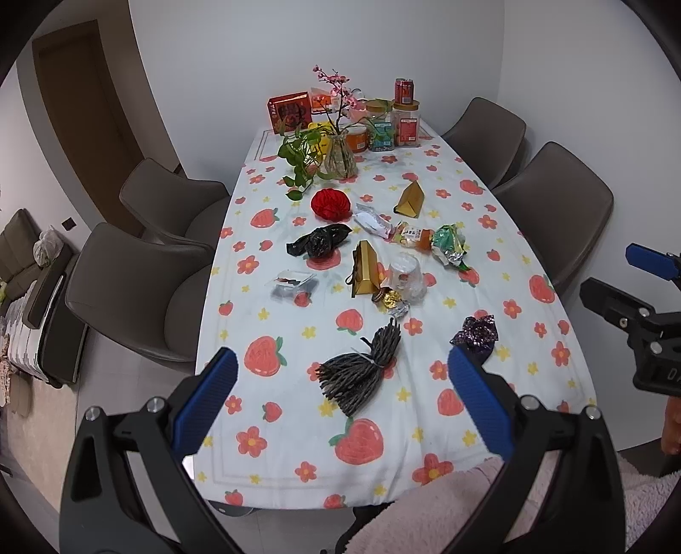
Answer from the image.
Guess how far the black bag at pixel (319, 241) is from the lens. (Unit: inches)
~21.0 in
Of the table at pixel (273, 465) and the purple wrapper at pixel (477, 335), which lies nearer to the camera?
the table
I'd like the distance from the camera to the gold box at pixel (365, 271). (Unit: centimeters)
~47.4 cm
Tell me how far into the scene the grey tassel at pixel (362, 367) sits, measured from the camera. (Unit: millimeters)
~377 mm
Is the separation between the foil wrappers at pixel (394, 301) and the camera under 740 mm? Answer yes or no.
yes
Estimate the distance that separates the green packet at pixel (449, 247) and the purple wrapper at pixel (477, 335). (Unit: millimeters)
~183 mm
